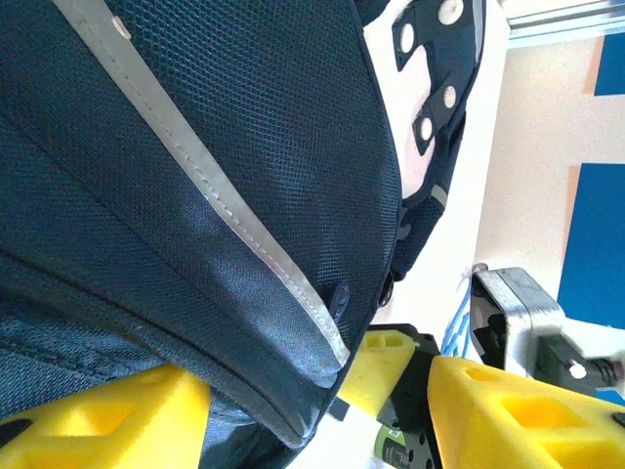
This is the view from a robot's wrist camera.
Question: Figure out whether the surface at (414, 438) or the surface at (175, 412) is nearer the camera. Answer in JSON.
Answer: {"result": "surface at (175, 412)"}

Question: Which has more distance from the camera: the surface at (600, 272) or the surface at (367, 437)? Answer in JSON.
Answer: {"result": "surface at (600, 272)"}

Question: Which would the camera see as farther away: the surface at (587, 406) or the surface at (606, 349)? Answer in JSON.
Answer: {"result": "surface at (606, 349)"}

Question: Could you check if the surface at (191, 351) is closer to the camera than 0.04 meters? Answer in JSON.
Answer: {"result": false}

